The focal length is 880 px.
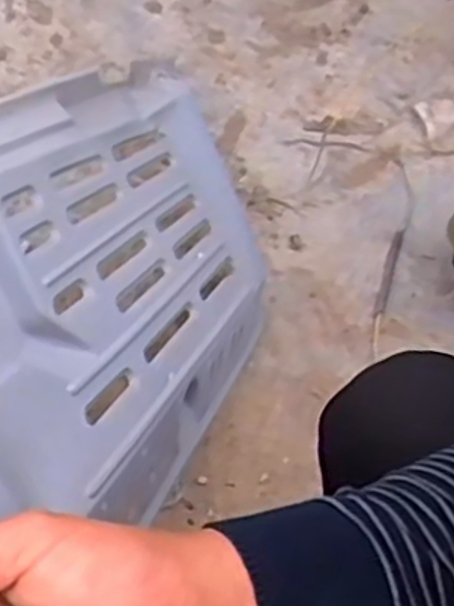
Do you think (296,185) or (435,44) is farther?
(435,44)

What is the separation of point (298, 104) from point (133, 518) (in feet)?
2.11

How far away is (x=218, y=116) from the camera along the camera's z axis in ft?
3.34

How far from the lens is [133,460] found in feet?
1.75

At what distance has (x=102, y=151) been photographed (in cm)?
67.1

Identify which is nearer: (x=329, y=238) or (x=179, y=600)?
(x=179, y=600)

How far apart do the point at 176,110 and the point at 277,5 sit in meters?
0.40

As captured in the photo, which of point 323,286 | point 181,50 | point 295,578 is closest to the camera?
point 295,578

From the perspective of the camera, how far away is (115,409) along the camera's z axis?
53.9cm

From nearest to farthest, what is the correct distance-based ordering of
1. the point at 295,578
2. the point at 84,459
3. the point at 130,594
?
the point at 130,594 < the point at 295,578 < the point at 84,459

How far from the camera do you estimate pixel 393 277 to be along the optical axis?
0.95m

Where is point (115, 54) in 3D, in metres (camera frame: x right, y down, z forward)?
(-0.135, -0.296, 1.054)

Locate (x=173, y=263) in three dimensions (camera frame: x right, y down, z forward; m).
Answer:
(-0.042, -0.031, 0.693)

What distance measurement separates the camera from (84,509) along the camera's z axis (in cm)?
47.8

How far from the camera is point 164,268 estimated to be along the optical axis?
0.68m

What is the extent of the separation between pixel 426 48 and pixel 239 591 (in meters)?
0.93

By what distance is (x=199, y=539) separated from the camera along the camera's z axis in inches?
13.80

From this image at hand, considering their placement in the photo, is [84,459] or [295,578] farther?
[84,459]

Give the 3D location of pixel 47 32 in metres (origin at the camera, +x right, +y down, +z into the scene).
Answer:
(-0.215, -0.323, 1.047)

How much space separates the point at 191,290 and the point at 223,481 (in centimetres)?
22.6

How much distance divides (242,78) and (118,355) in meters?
0.58

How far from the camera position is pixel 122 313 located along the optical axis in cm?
58.5

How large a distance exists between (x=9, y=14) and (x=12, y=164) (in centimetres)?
58.6
